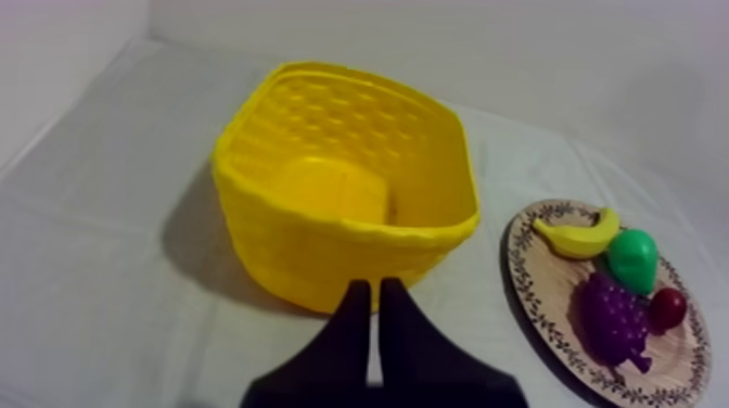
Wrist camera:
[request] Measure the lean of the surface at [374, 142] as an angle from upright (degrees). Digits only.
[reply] 9
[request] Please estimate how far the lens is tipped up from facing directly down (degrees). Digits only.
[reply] 51
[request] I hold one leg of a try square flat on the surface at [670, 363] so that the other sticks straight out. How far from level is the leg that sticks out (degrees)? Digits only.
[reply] 77
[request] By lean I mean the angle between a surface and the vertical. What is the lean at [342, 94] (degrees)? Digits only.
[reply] 3
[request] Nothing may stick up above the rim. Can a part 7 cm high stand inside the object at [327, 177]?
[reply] yes
